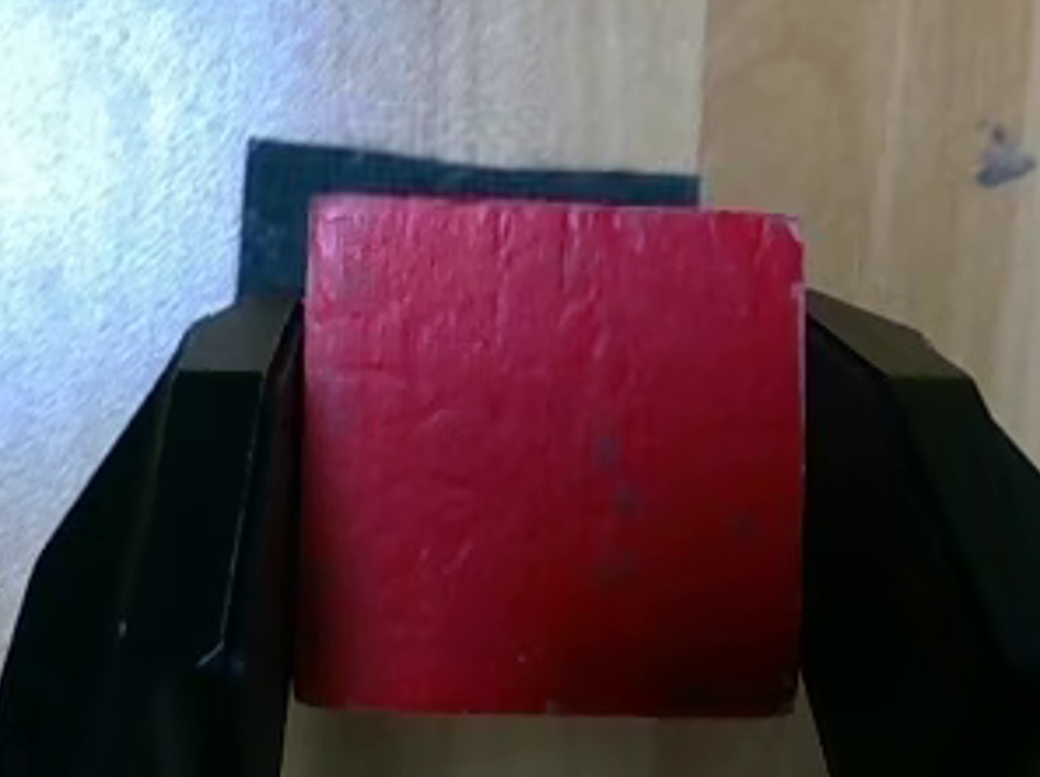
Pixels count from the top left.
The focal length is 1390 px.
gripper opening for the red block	38 mm
